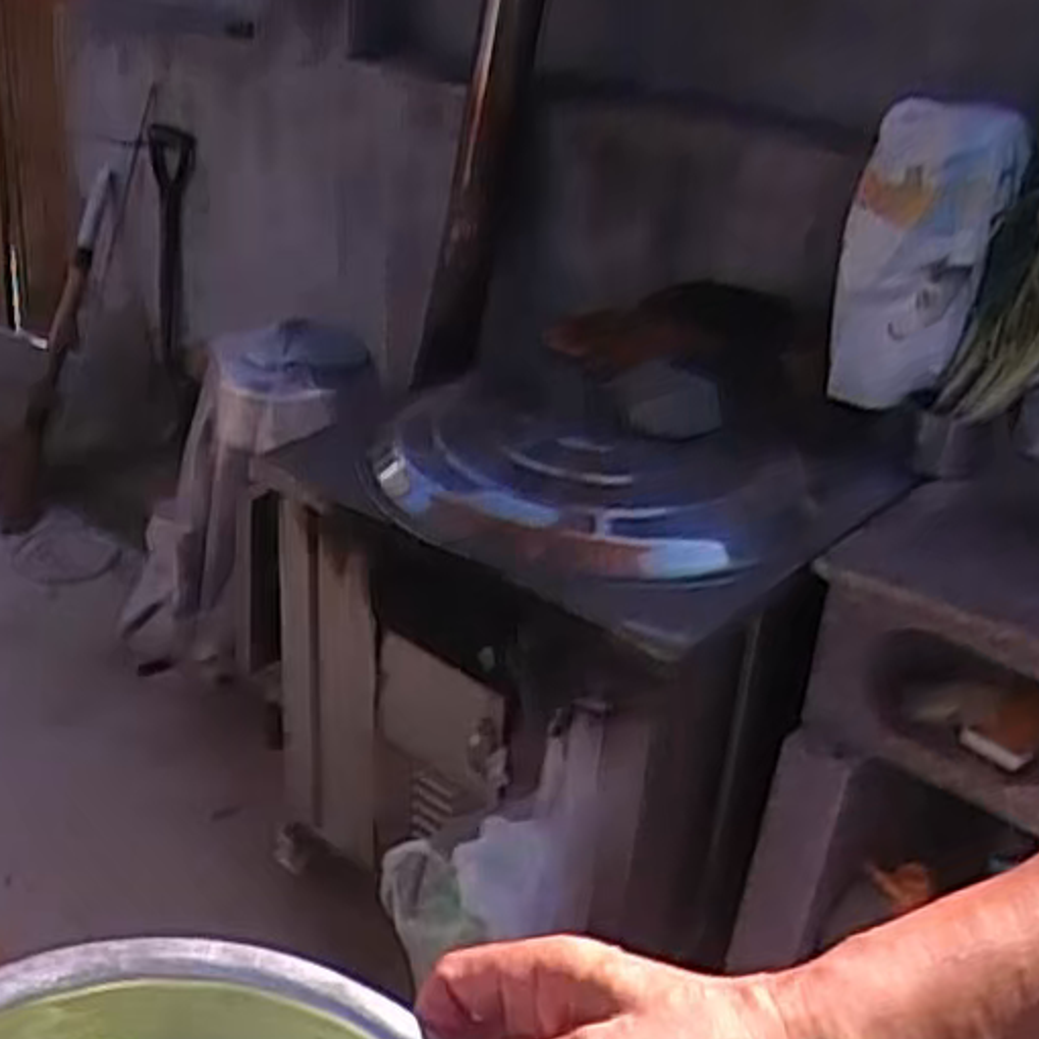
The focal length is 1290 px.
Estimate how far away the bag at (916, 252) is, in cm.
167.5
